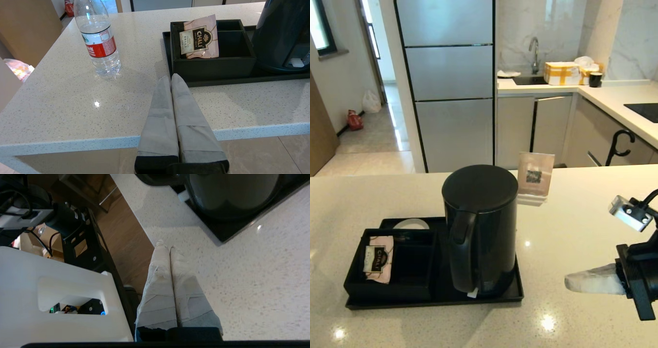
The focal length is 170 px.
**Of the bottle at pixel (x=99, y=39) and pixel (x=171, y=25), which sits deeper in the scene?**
Pixel (x=171, y=25) is deeper.

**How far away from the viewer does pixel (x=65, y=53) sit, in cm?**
Approximately 51 cm.

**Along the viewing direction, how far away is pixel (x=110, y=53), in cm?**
37 cm, roughly.

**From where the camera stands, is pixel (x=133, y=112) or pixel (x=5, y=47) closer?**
Going with pixel (x=133, y=112).

